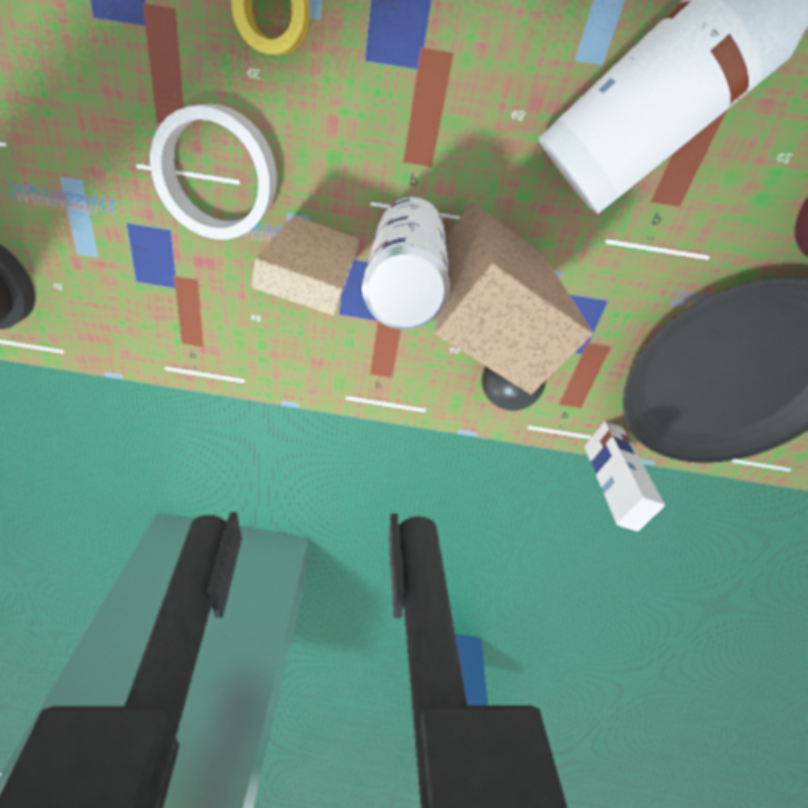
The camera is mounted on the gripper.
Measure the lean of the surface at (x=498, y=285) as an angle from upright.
90 deg.

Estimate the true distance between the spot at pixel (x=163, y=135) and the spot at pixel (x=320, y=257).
14.8 centimetres.

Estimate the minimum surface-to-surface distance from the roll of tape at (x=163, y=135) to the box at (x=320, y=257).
1.9 centimetres.

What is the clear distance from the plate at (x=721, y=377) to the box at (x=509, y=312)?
11.8 centimetres.

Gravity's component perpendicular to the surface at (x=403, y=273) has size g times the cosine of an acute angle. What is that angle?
0 deg.

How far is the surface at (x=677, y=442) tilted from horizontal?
31 deg.

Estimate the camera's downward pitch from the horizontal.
56 deg.

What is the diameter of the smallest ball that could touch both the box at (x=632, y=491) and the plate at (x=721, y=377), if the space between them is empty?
0.5 centimetres.

